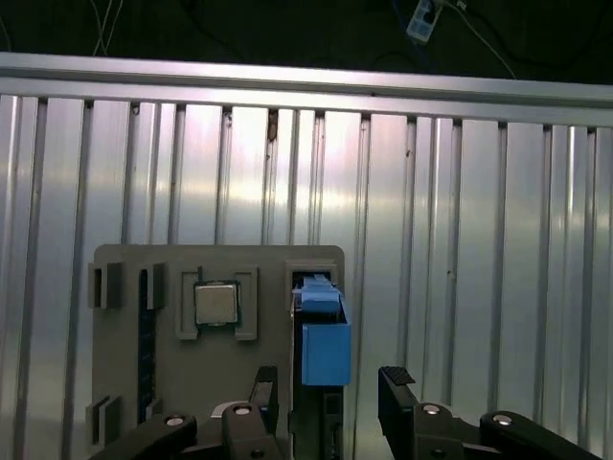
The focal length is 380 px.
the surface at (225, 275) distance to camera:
31cm
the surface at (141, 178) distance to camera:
32cm
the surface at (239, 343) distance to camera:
31cm
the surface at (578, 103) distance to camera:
33cm
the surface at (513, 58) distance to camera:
119cm
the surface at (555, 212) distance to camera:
33cm
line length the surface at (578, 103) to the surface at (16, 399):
55cm
